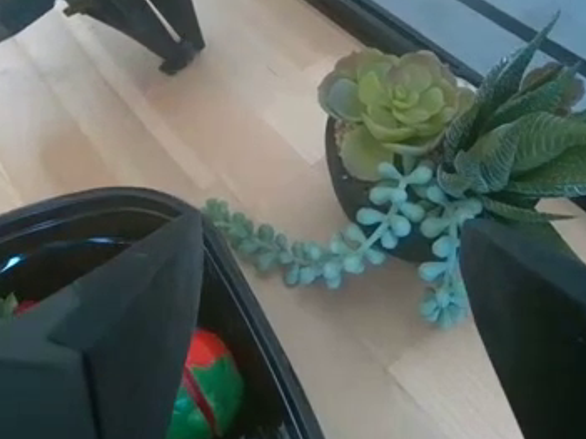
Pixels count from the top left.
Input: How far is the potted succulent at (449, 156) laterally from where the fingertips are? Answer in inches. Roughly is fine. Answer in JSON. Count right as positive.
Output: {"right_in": 2}
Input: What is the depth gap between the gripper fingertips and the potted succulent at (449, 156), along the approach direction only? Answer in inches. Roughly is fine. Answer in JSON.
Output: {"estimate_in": 4}
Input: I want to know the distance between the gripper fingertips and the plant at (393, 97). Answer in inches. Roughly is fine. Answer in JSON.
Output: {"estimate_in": 6}
